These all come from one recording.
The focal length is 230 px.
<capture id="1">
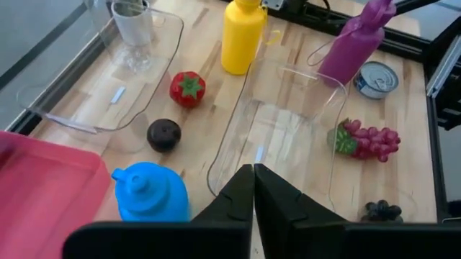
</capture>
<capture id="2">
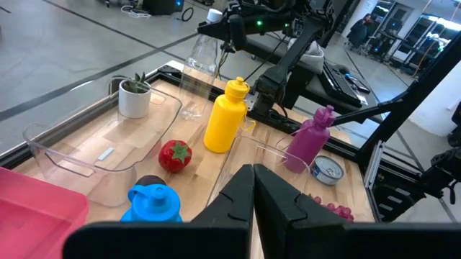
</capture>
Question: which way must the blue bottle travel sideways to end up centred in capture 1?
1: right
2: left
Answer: 1

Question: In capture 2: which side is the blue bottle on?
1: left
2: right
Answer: 1

